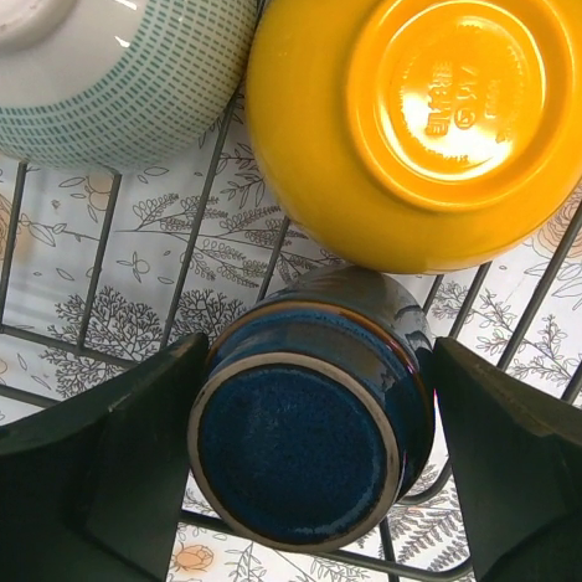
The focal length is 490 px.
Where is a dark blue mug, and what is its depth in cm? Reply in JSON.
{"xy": [313, 426], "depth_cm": 10.2}
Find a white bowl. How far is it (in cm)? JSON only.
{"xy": [92, 78], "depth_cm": 11.6}
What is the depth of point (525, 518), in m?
0.082
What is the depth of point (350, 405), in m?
0.099
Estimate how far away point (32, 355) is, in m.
0.210
